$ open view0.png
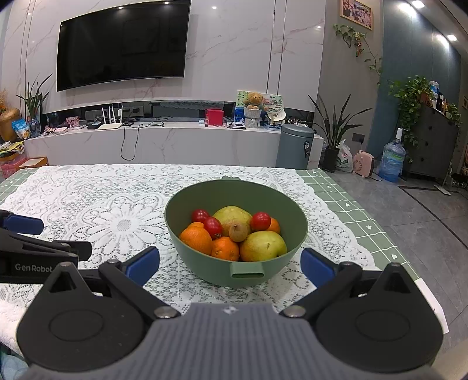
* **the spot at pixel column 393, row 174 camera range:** 1.834 m.
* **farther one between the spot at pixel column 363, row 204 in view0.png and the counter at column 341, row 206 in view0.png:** The spot at pixel column 363, row 204 in view0.png.
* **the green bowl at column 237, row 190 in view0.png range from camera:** 0.379 m.
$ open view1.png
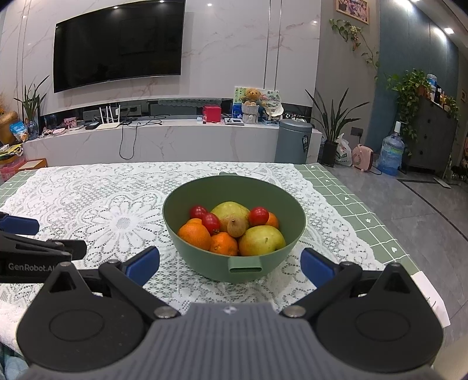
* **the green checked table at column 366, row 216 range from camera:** 0.435 m.
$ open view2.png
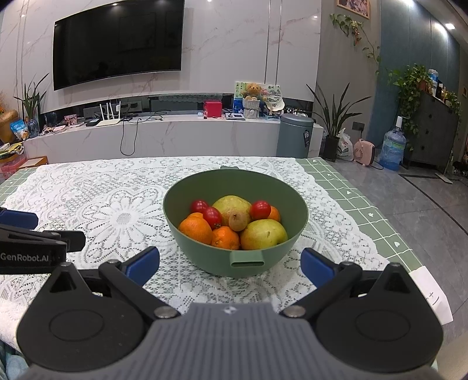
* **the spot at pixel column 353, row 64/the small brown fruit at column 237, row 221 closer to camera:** The small brown fruit at column 237, row 221.
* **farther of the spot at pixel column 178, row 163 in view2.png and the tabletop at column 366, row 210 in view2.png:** The spot at pixel column 178, row 163 in view2.png.
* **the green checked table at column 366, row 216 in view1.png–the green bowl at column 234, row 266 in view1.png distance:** 0.386 m.
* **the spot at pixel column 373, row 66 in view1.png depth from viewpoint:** 1.612 m.
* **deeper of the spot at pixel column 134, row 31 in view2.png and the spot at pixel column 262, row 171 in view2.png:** The spot at pixel column 134, row 31 in view2.png.
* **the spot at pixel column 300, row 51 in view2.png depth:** 1.548 m.
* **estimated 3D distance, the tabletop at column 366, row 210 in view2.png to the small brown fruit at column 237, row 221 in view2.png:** 0.328 m.
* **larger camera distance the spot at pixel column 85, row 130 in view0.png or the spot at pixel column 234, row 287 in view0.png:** The spot at pixel column 85, row 130 in view0.png.
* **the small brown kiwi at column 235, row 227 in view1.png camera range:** 0.293 m.
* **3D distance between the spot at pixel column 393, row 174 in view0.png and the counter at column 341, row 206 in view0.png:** 1.988 m.
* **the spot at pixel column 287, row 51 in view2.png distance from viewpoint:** 1.546 m.
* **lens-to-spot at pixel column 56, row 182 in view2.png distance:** 0.471 m.
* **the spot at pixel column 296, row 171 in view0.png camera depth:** 0.671 m.
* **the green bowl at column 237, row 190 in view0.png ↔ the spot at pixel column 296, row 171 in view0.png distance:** 0.360 m.
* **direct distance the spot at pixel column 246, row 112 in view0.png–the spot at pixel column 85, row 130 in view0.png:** 1.364 m.
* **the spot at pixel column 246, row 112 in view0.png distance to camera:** 1.685 m.
